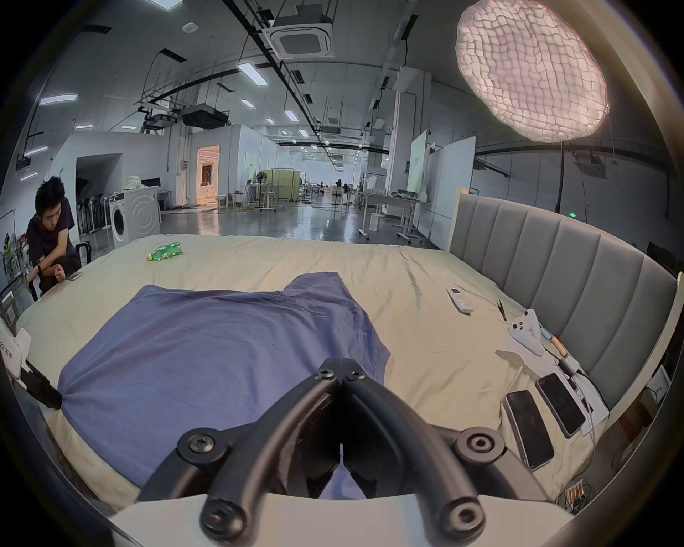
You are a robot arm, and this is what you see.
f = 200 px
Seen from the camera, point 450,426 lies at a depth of 21.3 cm.
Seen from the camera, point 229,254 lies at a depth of 73.4 cm.
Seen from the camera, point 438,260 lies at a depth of 90.0 cm.
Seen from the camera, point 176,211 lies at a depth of 500.4 cm.
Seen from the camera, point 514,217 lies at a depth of 56.6 cm.
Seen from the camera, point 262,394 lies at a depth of 24.6 cm.
